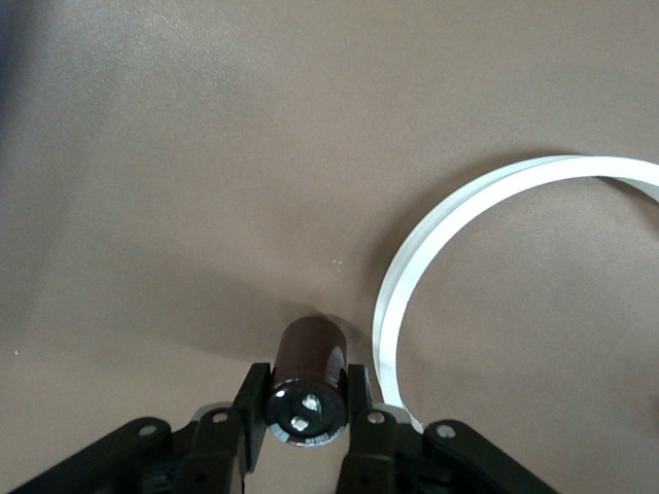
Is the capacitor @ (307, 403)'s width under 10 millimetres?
no
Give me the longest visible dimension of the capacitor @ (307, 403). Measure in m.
0.053
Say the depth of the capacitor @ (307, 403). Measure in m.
0.137
